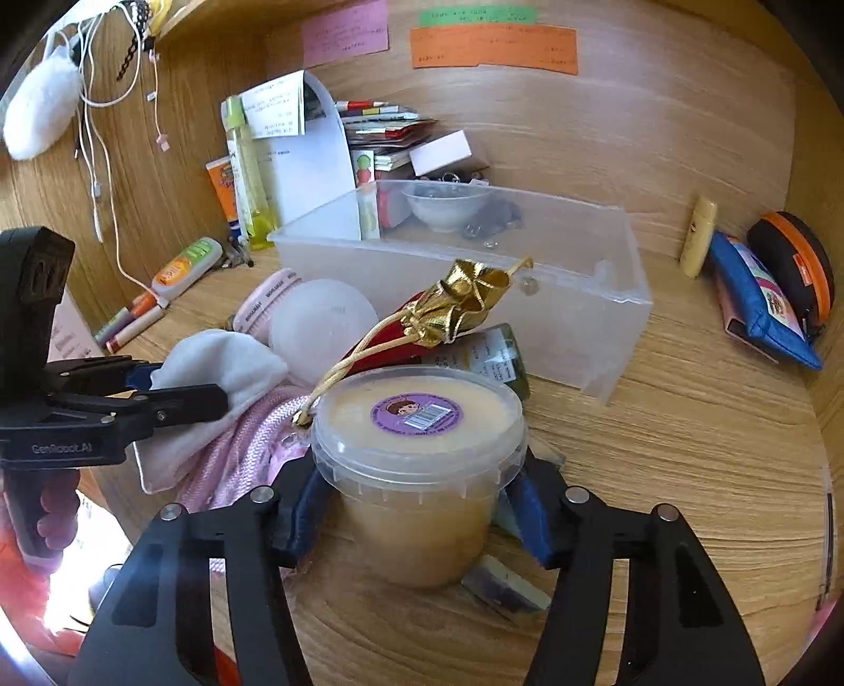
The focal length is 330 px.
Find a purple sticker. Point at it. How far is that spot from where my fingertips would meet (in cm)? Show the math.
Where the fingertips would meet: pixel (419, 440), depth ≈ 12.9 cm
Purple sticker: pixel (411, 413), depth ≈ 9.5 cm
Ahead = object depth - fingertip depth = 9.5 - 12.9 = -3.4 cm
Right of the fingertips ≈ -0.3 cm
Down from the fingertips ≈ -1.8 cm
Straight-line distance = sqrt(ahead^2 + right^2 + down^2) = sqrt((-3.4)^2 + (-0.3)^2 + (-1.8)^2) = 3.9 cm
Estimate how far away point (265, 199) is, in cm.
36.8
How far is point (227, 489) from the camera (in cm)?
12.8
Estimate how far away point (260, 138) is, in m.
0.313
